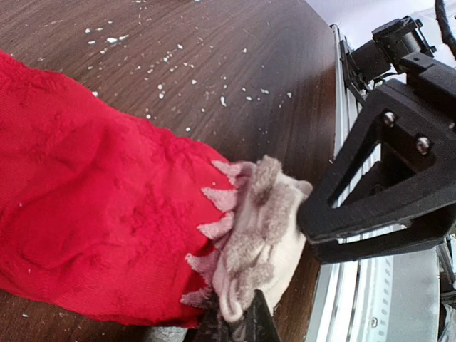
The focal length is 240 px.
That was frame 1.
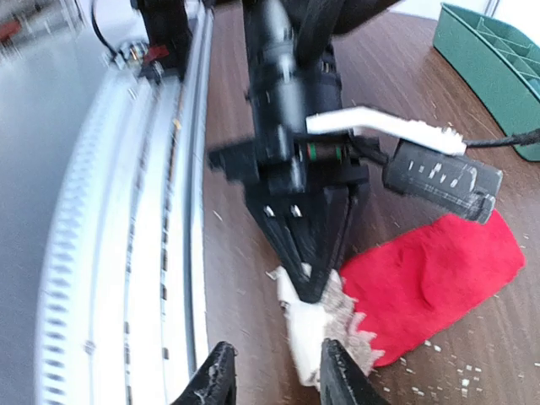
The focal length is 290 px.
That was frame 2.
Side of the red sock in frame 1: left.
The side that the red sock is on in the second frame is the right.
